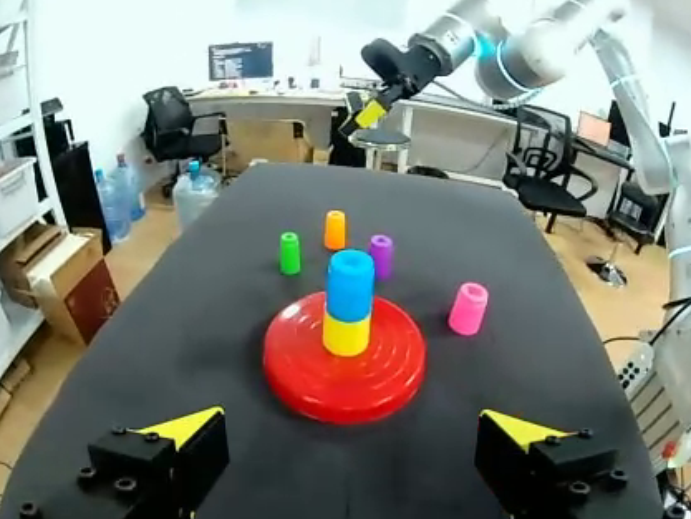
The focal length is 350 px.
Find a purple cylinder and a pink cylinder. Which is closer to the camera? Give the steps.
Purple cylinder: pixel (381, 247), depth ≈ 46.5 cm
Pink cylinder: pixel (469, 305), depth ≈ 39.5 cm
Compare the depths: 39.5 < 46.5
Closer: pink cylinder
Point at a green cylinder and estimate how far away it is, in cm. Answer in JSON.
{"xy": [289, 241], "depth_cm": 46.2}
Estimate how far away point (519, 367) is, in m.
0.380
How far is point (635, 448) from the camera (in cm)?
28.1
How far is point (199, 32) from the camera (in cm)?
267.1
